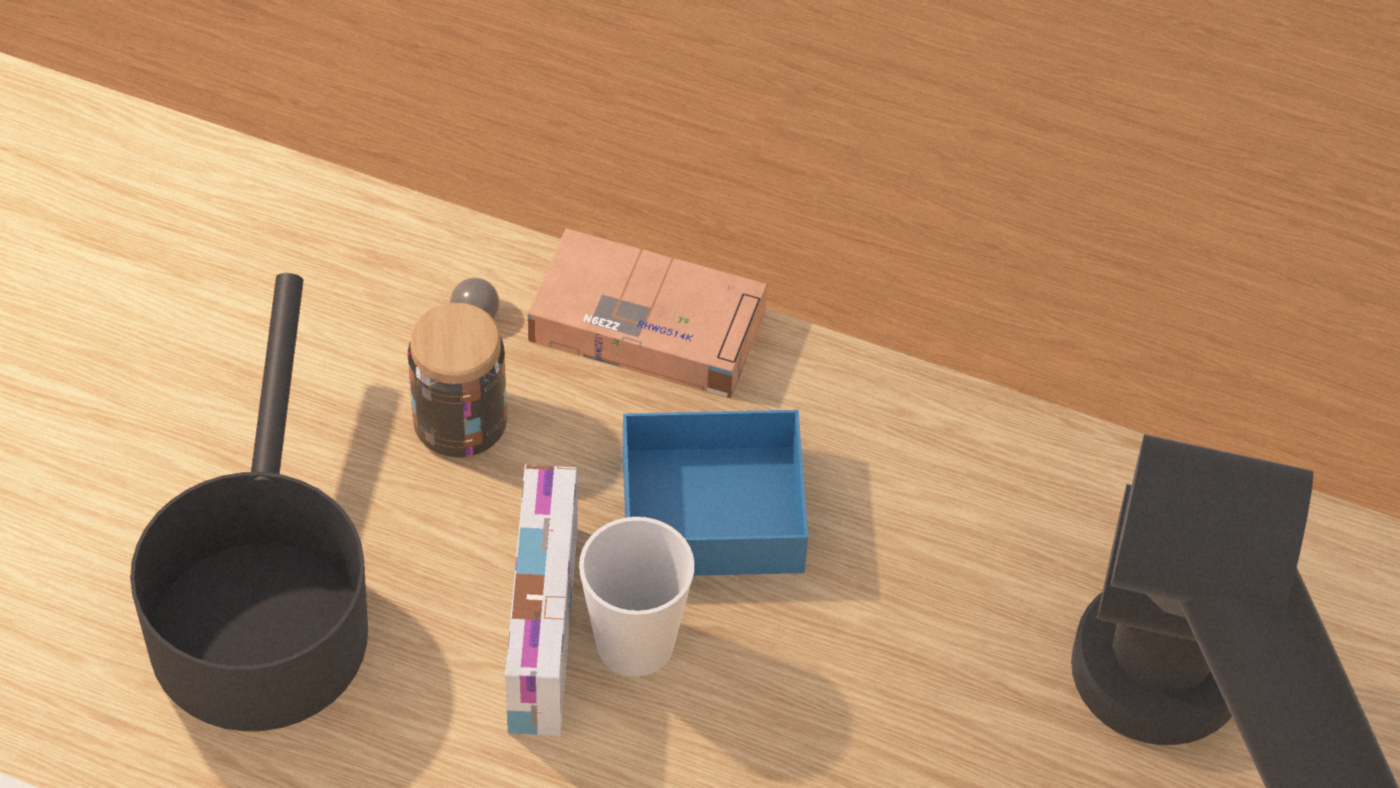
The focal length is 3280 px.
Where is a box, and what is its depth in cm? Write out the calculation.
Pixel: (542, 601)
Edges: (530, 733), (552, 466)
Apparent size = √((552 - 530)² + (733 - 466)²) = 268 px
True size ≈ 20.1 cm
Distance = focal length · true size / apparent size = 3280 · 20.1 / 268 = 246.0 cm
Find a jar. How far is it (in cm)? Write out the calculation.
Pixel: (457, 380)
Edges: (410, 381), (505, 378)
Apparent size = √((505 - 410)² + (381 - 378)²) = 95 px
True size ≈ 7.3 cm
Distance = focal length · true size / apparent size = 3280 · 7.3 / 95 = 252.0 cm
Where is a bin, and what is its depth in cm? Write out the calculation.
Pixel: (721, 486)
Edges: (624, 495), (804, 491)
Apparent size = √((804 - 624)² + (495 - 491)²) = 180 px
True size ≈ 14.0 cm
Distance = focal length · true size / apparent size = 3280 · 14.0 / 180 = 255.1 cm
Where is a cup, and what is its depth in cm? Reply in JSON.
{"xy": [636, 582], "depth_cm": 245.9}
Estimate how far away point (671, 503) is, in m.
2.54
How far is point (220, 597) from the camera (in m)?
2.48
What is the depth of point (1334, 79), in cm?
371.2
